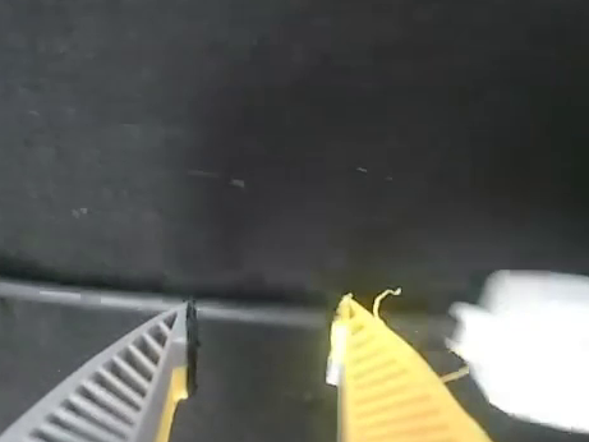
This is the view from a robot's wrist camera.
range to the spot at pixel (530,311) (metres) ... 0.13
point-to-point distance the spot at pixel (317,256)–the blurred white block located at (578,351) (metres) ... 0.06
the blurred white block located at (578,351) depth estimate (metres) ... 0.13
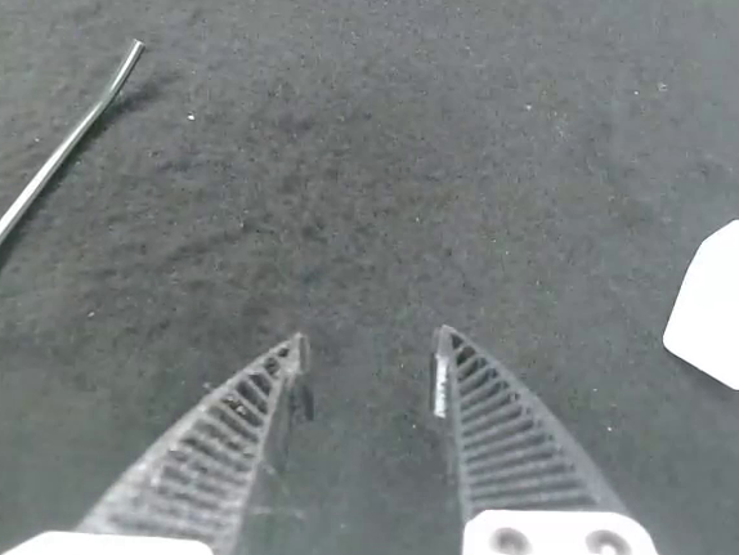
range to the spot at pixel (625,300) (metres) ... 0.20
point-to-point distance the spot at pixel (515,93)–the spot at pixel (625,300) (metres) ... 0.09
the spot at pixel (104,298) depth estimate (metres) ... 0.17
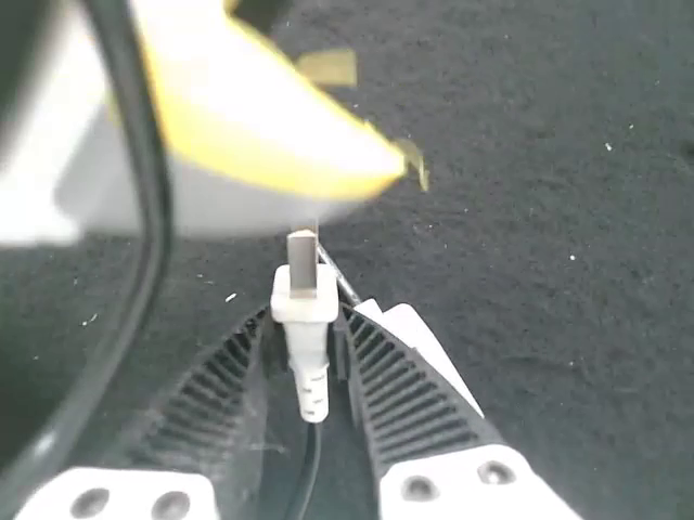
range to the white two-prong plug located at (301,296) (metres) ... 0.12
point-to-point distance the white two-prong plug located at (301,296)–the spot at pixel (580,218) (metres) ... 0.16
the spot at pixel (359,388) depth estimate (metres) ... 0.10
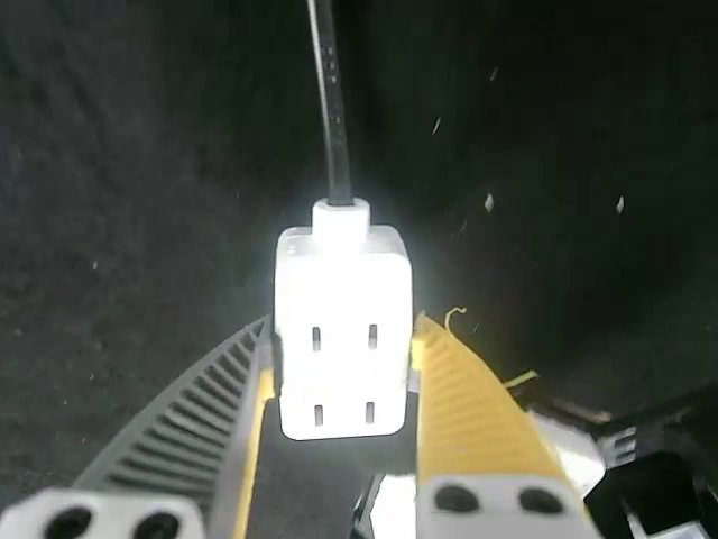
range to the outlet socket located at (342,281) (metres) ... 0.11
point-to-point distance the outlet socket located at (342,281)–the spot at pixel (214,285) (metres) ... 0.05
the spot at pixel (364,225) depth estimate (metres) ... 0.11
